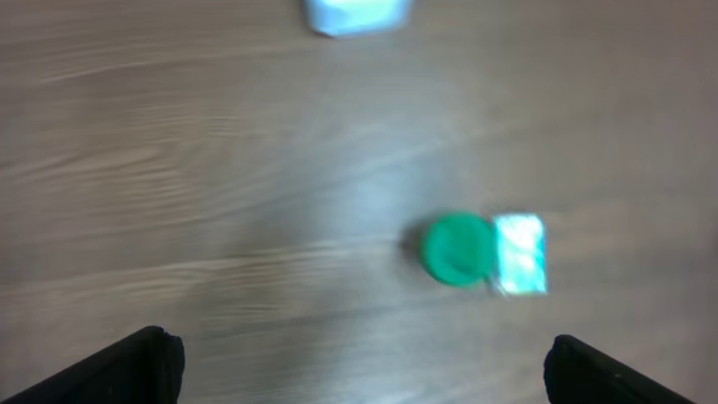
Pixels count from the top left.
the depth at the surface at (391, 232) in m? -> 0.430 metres
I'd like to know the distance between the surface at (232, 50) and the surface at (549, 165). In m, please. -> 0.373 metres
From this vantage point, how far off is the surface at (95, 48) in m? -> 0.422 metres
